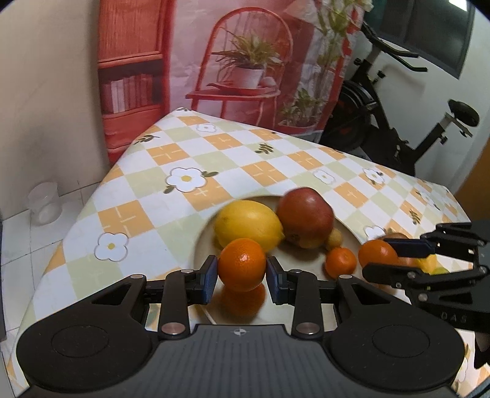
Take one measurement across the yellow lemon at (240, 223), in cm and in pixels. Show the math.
Physical span ≈ 6.3 cm
Opposite edges: (215, 221), (282, 228)
Apparent span = √((282 - 215)² + (228 - 221)²) = 67 px
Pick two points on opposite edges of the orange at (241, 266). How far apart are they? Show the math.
Physical span ≈ 3.5 cm
Opposite edges: (241, 238), (241, 291)
Apparent span = 291 - 238 = 53 px
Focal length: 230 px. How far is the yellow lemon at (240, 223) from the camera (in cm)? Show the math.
Depth = focal length × physical span / apparent span = 230 × 6.3 / 67 = 21.6 cm
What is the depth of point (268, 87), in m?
0.853
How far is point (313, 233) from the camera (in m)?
0.218
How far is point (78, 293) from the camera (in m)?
0.164
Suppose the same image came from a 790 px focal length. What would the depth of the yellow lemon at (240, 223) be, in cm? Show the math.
Depth = focal length × physical span / apparent span = 790 × 6.3 / 67 = 74.3 cm
